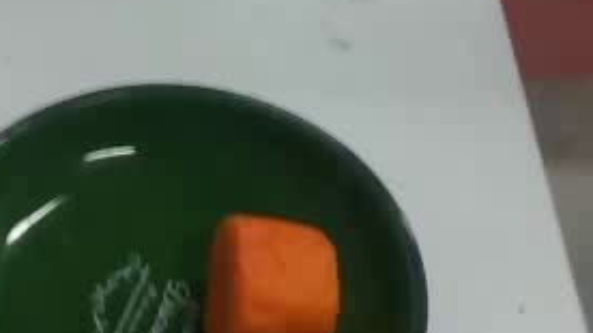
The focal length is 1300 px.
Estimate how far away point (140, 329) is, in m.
0.578
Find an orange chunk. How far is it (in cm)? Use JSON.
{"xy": [273, 295], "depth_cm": 53.0}
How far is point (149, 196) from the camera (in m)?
0.623
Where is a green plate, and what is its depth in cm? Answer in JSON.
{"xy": [63, 250], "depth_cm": 60.3}
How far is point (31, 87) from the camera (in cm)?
67.4
